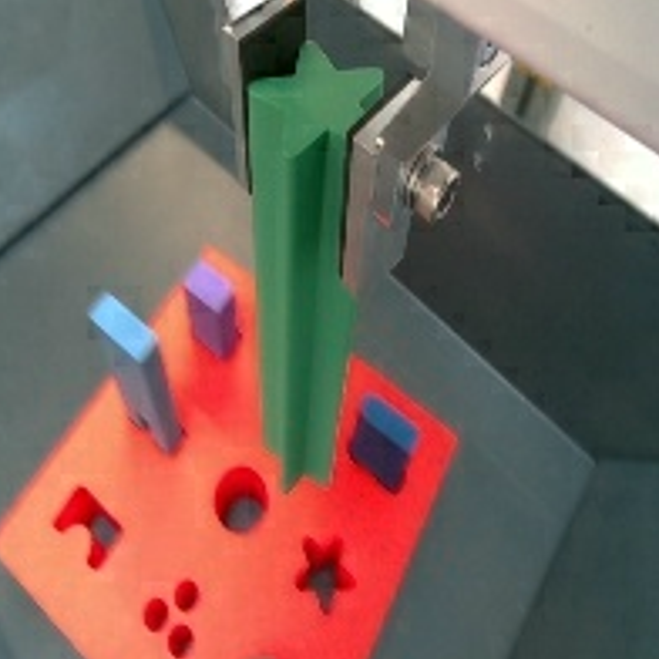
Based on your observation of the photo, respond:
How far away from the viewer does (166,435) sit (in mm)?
343

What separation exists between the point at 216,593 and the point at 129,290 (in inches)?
9.27

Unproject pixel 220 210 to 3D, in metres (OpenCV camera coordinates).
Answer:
(-0.109, -0.090, 0.516)

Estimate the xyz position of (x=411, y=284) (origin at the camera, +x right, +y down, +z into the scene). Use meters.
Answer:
(0.075, -0.032, 0.487)

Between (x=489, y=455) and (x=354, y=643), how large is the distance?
17.4 cm

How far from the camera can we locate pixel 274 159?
137 millimetres

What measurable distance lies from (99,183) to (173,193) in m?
0.077

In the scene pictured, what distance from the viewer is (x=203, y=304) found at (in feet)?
1.175

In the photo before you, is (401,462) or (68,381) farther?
(68,381)

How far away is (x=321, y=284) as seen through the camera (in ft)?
0.547

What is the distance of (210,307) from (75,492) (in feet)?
0.431

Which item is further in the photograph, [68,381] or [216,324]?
[68,381]

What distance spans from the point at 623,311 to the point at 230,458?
10.89 inches

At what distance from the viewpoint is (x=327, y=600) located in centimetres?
36.7

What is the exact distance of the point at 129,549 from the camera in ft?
1.094

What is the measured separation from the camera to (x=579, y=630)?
36.1cm

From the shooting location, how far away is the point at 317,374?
0.652 ft

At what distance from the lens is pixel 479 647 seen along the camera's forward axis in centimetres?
38.0

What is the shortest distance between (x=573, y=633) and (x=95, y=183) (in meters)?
0.504

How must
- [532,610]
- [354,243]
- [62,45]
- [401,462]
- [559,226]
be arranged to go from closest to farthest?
[354,243] < [401,462] < [559,226] < [532,610] < [62,45]

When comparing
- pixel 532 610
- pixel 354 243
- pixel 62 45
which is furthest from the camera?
pixel 62 45

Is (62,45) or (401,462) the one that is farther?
(62,45)

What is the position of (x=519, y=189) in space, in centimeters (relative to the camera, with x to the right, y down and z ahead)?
(13.0, -7.2, 36.9)
